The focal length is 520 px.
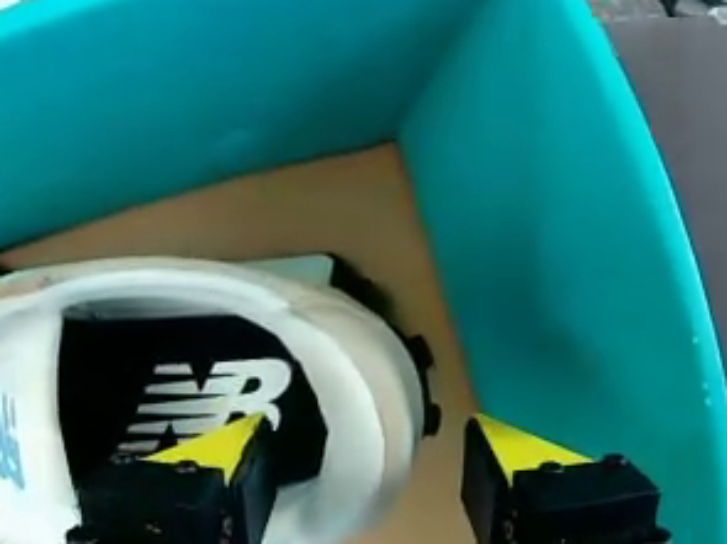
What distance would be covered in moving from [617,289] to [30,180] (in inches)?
6.69

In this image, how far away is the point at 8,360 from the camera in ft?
0.34

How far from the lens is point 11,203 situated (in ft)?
0.48

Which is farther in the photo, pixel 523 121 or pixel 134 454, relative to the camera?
pixel 134 454

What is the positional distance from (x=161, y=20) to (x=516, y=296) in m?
0.13

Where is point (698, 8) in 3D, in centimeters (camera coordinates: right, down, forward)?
(60.2, -45.8, 69.6)

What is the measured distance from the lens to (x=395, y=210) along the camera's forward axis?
22.1 centimetres

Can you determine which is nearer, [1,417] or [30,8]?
[30,8]

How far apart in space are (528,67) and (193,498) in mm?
117

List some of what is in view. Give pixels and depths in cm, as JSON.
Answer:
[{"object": "dark insole", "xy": [173, 402], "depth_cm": 15.7}]

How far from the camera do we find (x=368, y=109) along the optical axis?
178mm

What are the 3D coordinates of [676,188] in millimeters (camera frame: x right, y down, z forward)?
(183, -46, 261)

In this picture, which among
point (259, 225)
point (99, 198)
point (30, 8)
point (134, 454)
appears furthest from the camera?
point (259, 225)

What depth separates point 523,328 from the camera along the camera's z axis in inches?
6.37

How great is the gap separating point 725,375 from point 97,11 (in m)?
0.34

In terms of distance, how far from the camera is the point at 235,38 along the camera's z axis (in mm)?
107

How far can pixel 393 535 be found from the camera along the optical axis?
0.677ft

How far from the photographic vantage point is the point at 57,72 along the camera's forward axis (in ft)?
0.30
